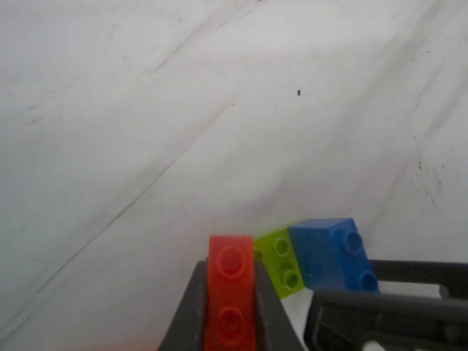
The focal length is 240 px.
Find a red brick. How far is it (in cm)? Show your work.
Position in the image: (230, 306)
Opposite edges: (208, 294), (254, 294)
Span in the image = 254 - 208 = 46 px
True span ≈ 1.4 cm
Depth = focal length · true span / span in the image = 240 · 1.4 / 46 = 7.3 cm
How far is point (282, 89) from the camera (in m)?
0.18
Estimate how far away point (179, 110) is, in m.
0.15
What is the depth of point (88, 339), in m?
0.11
